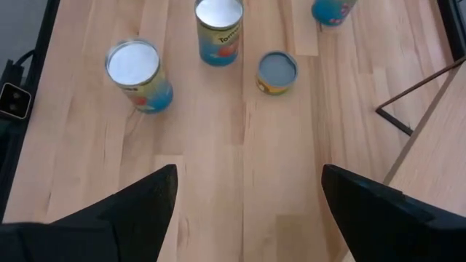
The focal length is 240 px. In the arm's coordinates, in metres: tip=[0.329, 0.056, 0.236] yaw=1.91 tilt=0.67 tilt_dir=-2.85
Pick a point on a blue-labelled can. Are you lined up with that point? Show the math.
Blue-labelled can: pixel (330, 10)
Spot straight below the gripper: (233, 197)
Gap right in the picture ≈ 0.169 m
Gap up in the picture ≈ 0.315 m
Picture right, in the arm's axes = (cos(yaw), sin(yaw)) = (cos(1.91), sin(1.91)) = (-0.333, 0.943)
Picture up, in the arm's axes = (-sin(yaw), cos(yaw)) = (-0.943, -0.333)
Move = gap right * picture right + gap up * picture up = 0.169 * (-0.333, 0.943) + 0.315 * (-0.943, -0.333) = (-0.353, 0.054) m
Goal = tip + move = (0.329, 0.056) + (-0.353, 0.054) = (-0.024, 0.110) m
Length of the move = sqrt((-0.353)^2 + 0.054^2) = 0.357 m
Lined up (within 0.02 m)? 0.357 >= 0.02, so no
